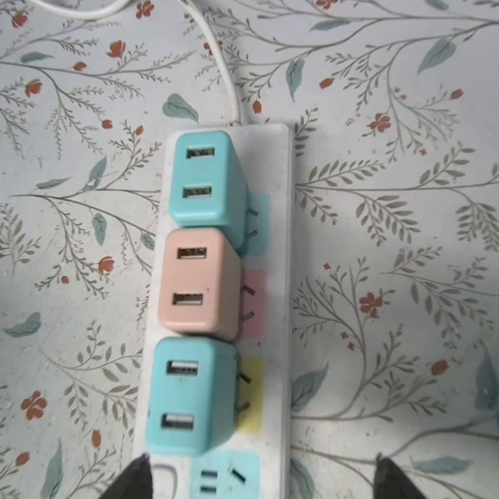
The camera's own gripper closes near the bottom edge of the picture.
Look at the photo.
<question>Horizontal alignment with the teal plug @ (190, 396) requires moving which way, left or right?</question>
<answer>Left.</answer>
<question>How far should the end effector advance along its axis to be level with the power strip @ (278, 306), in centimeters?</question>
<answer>8.7 cm.</answer>
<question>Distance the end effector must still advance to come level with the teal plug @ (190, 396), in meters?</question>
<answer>0.032 m.</answer>
